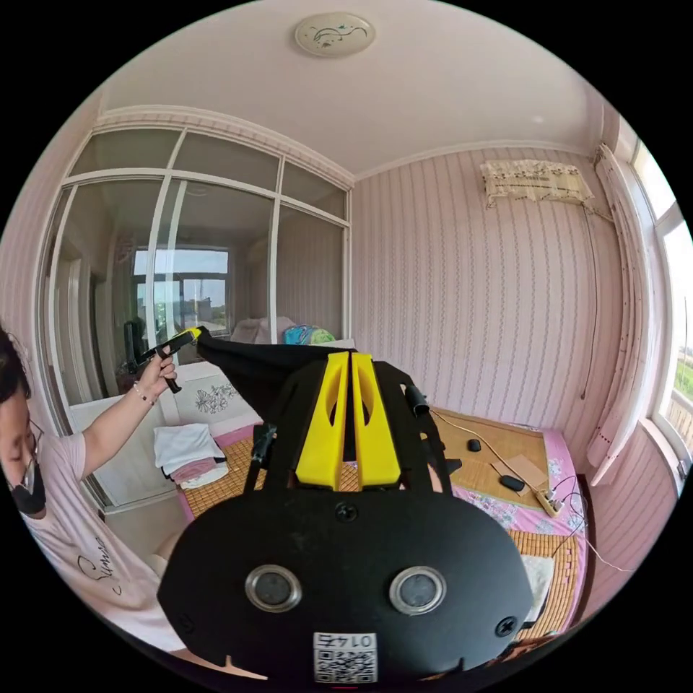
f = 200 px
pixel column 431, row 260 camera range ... 1.6 meters
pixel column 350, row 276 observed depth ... 2.2 meters
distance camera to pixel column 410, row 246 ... 1.7 meters
